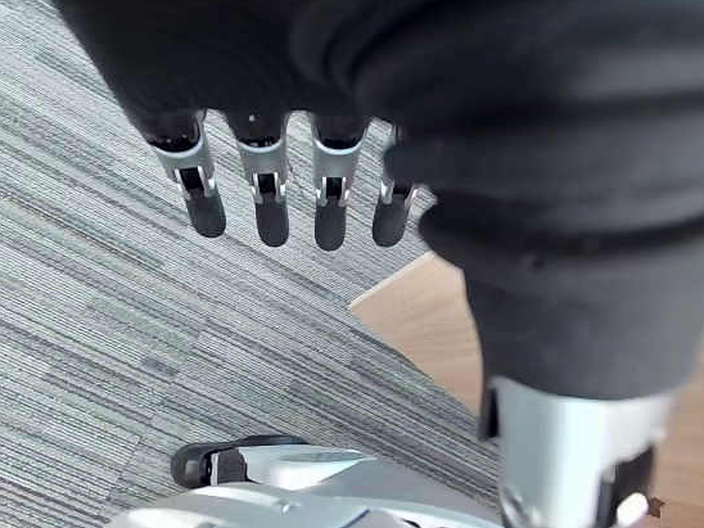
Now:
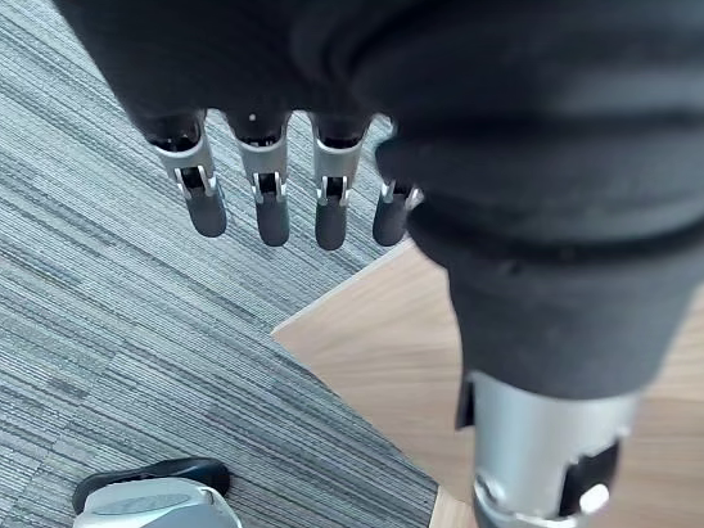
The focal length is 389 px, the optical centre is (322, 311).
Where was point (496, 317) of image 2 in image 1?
on the gripper
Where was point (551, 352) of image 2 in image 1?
on the gripper
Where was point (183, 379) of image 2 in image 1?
[264, 356]
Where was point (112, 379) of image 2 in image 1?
[199, 357]
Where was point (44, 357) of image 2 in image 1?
[136, 337]
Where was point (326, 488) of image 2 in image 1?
[411, 465]
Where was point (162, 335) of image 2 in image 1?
[242, 313]
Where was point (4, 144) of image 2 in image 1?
[83, 132]
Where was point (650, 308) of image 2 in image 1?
on the gripper
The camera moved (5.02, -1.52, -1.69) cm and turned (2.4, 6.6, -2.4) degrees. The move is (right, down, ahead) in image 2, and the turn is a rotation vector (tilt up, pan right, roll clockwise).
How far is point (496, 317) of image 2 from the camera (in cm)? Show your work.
In image 1: it moves with the camera, so can't triangulate
Estimated depth ≈ 4.8 cm
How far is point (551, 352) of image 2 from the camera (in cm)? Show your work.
In image 1: it moves with the camera, so can't triangulate
Estimated depth ≈ 4.6 cm
